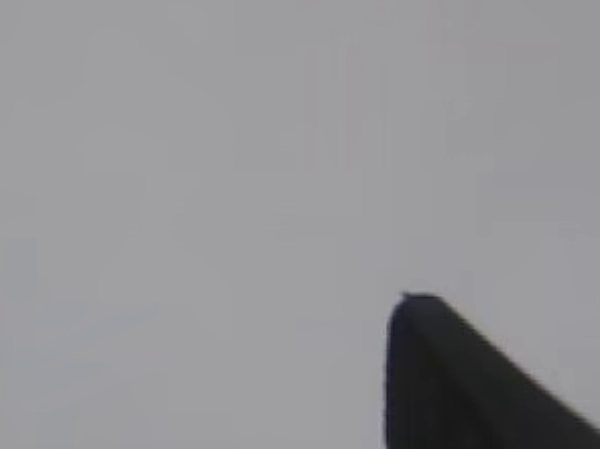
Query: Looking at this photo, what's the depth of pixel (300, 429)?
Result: ~59.1 cm
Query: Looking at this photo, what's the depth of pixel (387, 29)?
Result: ~48.3 cm
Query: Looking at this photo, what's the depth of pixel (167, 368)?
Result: ~51.9 cm
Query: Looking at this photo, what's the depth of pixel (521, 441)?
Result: ~9.1 cm
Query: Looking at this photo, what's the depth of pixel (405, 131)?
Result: ~51.9 cm
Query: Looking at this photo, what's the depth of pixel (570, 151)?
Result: ~58.5 cm
